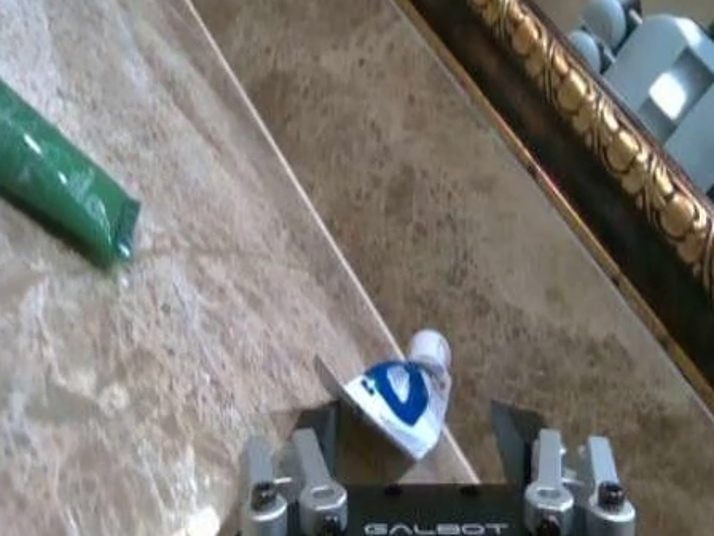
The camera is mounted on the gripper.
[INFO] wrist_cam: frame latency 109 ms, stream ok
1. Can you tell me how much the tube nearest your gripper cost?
No, I can't tell what it cost from what I see.
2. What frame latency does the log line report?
109 ms
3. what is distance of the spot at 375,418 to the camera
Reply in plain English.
The range from the camera to the spot at 375,418 is 0.258 metres.
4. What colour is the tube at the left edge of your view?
Green
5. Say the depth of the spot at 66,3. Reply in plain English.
The spot at 66,3 sits 0.302 metres from the camera.
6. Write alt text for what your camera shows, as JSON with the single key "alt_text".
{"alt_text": "Two tubes on a marbled stone surface, one of them close to the robot's gripper, with an ornate carved edge at the upper right."}
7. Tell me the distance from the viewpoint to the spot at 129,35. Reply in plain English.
The camera is separated from the spot at 129,35 by 0.338 metres.
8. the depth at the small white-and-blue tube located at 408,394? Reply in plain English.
The distance between the lens and the small white-and-blue tube located at 408,394 is 0.281 metres.
